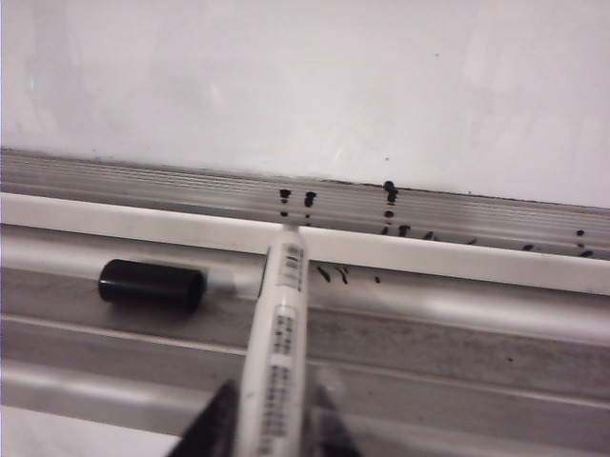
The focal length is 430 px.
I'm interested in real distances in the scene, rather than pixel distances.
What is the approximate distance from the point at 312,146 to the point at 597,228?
0.10 m

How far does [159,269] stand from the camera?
150 mm

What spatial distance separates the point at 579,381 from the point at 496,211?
5.5 cm

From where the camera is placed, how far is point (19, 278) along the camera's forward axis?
6.38 inches

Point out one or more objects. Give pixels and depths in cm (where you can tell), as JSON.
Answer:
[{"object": "loose black cap", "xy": [153, 284], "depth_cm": 14.6}, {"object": "tray", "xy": [477, 315], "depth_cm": 14.5}, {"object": "whiteboard", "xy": [305, 86], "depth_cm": 13.1}, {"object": "marker", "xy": [278, 344]}]

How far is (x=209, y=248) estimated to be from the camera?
0.528ft

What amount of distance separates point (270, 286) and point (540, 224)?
9.0 cm

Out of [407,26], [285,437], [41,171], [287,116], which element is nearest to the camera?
[285,437]

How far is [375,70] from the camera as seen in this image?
0.13 meters

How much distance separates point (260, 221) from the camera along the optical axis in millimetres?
156

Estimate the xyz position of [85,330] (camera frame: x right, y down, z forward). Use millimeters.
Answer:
(-71, 32, 137)

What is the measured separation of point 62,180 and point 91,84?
0.134ft

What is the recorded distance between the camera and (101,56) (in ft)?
0.45

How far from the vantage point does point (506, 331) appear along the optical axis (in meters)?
0.14

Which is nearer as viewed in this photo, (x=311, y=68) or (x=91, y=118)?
(x=311, y=68)

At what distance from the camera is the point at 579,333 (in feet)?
0.46

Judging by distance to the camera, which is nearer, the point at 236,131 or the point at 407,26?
the point at 407,26

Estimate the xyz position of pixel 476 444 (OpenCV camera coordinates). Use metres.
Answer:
(0.041, 0.054, 0.109)
